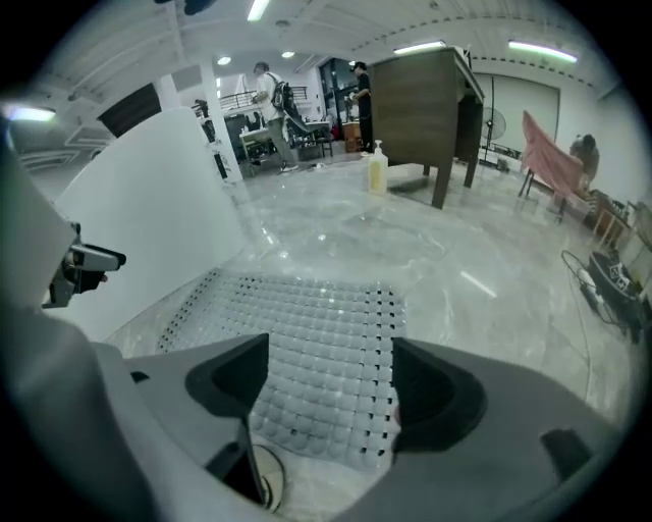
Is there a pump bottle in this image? yes
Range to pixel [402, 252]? ~17.8 inches
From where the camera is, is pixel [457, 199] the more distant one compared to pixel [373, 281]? yes
